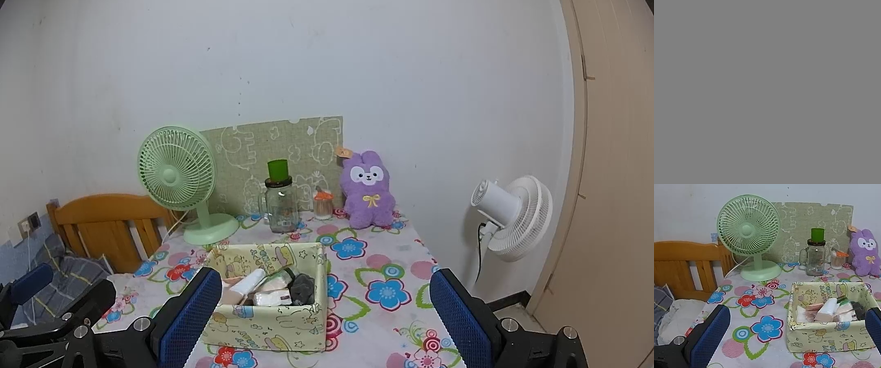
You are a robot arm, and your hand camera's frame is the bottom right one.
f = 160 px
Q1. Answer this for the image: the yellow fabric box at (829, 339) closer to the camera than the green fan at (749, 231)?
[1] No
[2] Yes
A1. [2] Yes

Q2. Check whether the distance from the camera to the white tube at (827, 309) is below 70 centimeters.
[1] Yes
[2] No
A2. [1] Yes

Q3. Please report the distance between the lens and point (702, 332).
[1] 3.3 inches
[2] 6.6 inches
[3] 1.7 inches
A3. [1] 3.3 inches

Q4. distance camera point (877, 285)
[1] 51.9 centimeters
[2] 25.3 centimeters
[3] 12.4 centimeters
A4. [1] 51.9 centimeters

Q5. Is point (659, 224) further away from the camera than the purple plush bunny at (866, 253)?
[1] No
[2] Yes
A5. [2] Yes

